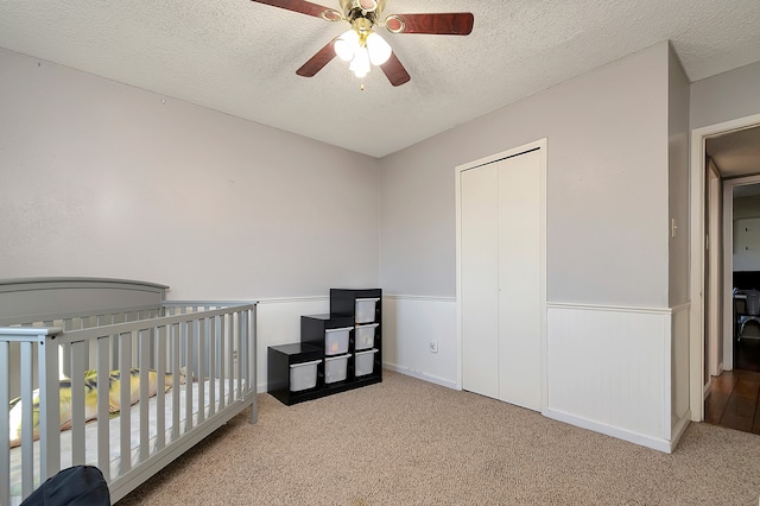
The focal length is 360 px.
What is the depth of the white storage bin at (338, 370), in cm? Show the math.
Edges: (337, 355), (337, 382)
Actual span ≈ 22.8 cm
Apparent span = 382 - 355 = 27 px
Distance = focal length * actual span / apparent span = 360 * 22.8 / 27 = 304.0 cm
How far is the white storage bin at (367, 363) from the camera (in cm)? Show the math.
Edges: (365, 350), (365, 375)
Actual span ≈ 23.1 cm
Apparent span = 375 - 350 = 25 px
Distance = focal length * actual span / apparent span = 360 * 23.1 / 25 = 332.6 cm
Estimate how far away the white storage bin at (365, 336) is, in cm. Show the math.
Edges: (366, 324), (366, 349)
Actual span ≈ 23.5 cm
Apparent span = 349 - 324 = 25 px
Distance = focal length * actual span / apparent span = 360 * 23.5 / 25 = 338.4 cm
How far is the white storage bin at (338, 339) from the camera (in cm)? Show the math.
Edges: (338, 328), (338, 354)
Actual span ≈ 23.1 cm
Apparent span = 354 - 328 = 26 px
Distance = focal length * actual span / apparent span = 360 * 23.1 / 26 = 319.8 cm
